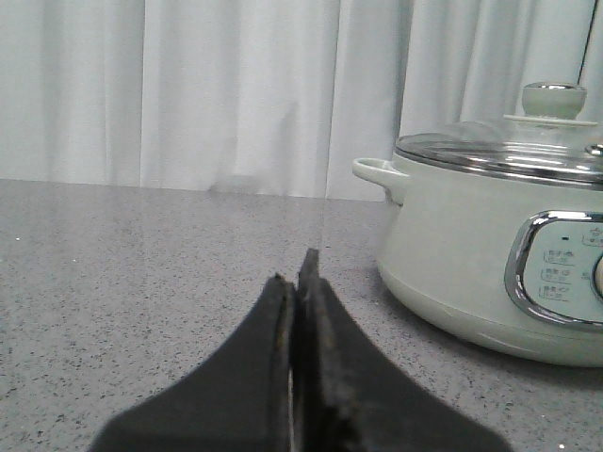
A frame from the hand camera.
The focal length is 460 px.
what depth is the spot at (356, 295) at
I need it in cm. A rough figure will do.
42 cm
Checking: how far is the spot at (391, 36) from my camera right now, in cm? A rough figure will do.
74 cm
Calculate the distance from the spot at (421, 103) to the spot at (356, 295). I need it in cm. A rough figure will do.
44 cm
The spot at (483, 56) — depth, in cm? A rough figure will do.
74 cm
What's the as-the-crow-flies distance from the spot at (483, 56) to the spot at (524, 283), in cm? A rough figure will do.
56 cm
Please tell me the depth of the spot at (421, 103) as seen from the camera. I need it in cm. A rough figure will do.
76 cm
